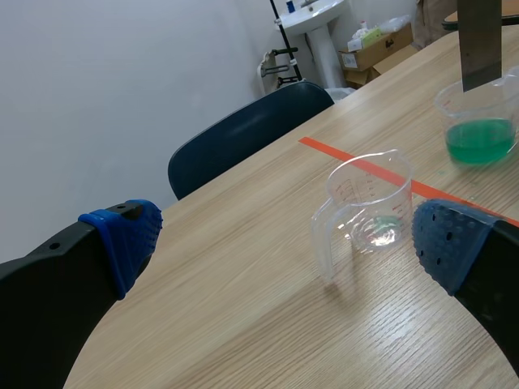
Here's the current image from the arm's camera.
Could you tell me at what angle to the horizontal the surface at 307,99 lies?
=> 56 degrees
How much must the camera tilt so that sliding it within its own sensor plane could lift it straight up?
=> 30 degrees
